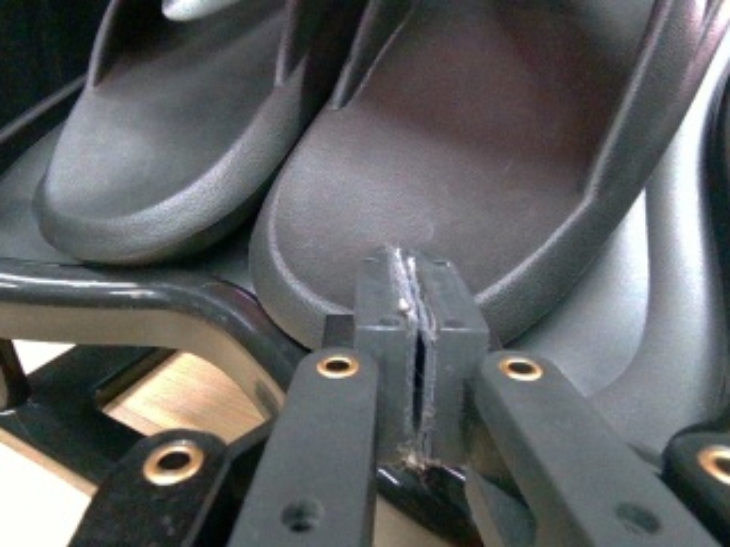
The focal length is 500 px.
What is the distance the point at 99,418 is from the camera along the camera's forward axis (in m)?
0.226

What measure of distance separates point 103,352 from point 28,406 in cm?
4.5

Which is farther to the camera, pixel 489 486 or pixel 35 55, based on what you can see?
pixel 35 55

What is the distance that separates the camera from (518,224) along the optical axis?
0.134 m

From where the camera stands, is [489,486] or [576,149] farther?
[576,149]

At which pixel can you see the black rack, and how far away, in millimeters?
(106,299), 140 millimeters

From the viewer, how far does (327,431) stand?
58 mm

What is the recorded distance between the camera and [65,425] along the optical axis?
221 mm

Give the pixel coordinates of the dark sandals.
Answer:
(471, 172)

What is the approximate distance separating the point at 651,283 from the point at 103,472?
21.3 cm

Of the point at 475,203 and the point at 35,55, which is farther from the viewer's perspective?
the point at 35,55

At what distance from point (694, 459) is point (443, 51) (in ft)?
0.469

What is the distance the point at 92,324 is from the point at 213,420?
0.119 meters

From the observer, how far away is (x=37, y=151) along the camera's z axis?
209mm

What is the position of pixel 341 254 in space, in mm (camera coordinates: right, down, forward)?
(-6, -5, 124)

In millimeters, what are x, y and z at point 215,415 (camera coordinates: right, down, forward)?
(-75, 72, 250)

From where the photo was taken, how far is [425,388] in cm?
8.2

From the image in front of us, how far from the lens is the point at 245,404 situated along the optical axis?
259 millimetres

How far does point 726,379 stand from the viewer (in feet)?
0.238
